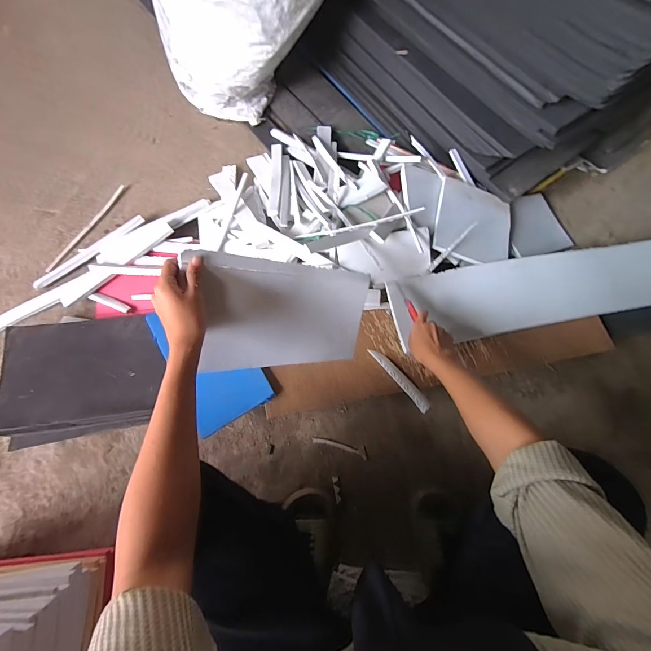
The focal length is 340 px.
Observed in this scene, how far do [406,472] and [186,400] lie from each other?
47.5 cm

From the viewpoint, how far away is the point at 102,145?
924mm

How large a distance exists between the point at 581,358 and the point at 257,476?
0.73 metres

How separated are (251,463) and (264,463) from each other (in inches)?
1.05

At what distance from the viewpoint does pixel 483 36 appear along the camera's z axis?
629 millimetres

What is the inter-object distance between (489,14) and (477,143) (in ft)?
0.68

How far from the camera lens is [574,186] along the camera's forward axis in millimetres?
888

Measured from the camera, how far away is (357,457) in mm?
683

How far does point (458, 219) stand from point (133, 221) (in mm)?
764

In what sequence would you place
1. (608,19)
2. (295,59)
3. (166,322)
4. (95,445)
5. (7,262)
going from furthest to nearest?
(295,59) > (7,262) > (95,445) > (608,19) > (166,322)

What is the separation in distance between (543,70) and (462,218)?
263mm

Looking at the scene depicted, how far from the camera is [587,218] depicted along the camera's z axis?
0.87m

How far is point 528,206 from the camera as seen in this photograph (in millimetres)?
846

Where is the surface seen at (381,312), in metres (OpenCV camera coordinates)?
(0.118, -0.028, 0.711)

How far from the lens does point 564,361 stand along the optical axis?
28.86 inches

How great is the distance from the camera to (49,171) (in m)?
0.90

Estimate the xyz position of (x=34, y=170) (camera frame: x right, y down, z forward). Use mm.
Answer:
(-771, -410, 898)

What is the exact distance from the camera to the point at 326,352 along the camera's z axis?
55.7 centimetres

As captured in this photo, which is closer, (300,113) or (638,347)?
(638,347)

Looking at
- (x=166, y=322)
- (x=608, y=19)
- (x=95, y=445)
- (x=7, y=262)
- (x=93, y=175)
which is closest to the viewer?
(x=166, y=322)

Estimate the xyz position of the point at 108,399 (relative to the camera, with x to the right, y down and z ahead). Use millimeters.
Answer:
(-419, 143, 655)

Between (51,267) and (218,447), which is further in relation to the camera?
(51,267)

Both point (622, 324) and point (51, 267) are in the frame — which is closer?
point (622, 324)
